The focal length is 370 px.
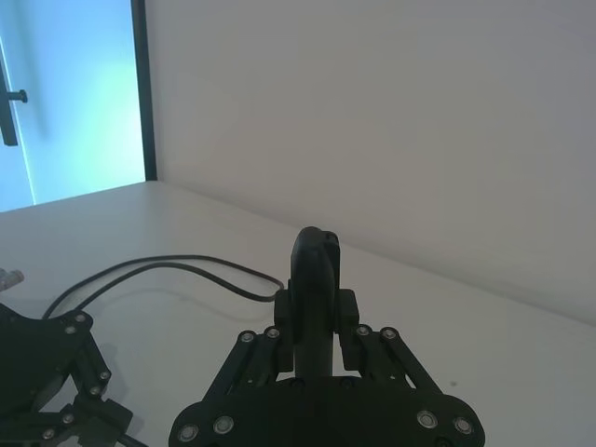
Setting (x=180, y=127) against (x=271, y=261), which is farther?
(x=180, y=127)

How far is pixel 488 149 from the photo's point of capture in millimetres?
436

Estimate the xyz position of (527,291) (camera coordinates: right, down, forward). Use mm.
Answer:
(292, 88, 465)

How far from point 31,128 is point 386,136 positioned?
129.5 centimetres

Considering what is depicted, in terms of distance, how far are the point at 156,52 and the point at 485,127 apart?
23.69 inches

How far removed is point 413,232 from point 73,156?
3.597 feet

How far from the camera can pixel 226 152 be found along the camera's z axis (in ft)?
2.225

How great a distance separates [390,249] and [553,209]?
0.700 feet

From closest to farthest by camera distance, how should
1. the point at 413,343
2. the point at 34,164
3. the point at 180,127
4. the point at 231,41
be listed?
the point at 413,343
the point at 231,41
the point at 180,127
the point at 34,164

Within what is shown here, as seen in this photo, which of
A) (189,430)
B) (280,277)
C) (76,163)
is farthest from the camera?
(76,163)

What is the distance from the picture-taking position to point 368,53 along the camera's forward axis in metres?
0.477

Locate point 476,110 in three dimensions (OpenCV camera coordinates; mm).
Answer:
(208, -134, 429)

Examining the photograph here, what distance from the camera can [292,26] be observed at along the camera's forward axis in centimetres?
52.4

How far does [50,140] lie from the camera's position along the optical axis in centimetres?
118.9

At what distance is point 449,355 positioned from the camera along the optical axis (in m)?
0.364

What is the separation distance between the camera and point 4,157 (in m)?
1.264

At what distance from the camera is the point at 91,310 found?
38.4cm

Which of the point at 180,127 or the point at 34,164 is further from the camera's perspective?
the point at 34,164

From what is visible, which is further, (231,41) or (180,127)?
(180,127)

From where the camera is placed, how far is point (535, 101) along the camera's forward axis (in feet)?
1.295

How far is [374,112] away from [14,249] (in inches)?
20.18

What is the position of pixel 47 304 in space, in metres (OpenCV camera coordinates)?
(-0.271, 0.088, 0.389)

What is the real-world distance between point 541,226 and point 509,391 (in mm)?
208
